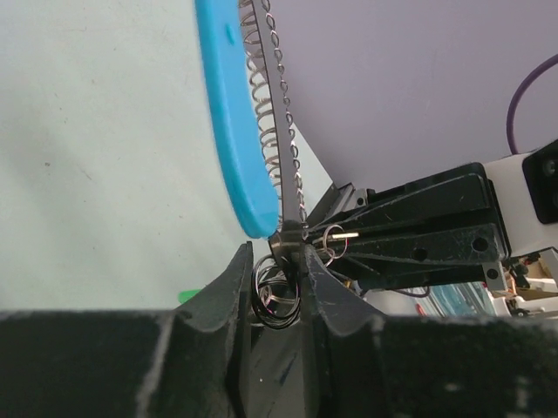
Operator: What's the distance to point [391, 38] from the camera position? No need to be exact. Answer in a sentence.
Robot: It's roughly 68 centimetres from the lens.
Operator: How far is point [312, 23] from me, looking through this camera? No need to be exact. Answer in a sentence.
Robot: It's about 72 centimetres away.
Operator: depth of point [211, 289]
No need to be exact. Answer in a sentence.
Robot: I'd say 10 centimetres.
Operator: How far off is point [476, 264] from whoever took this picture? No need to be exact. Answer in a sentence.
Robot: Point [476, 264] sits about 21 centimetres away.
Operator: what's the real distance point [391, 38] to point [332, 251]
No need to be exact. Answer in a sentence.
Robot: I'd say 63 centimetres.
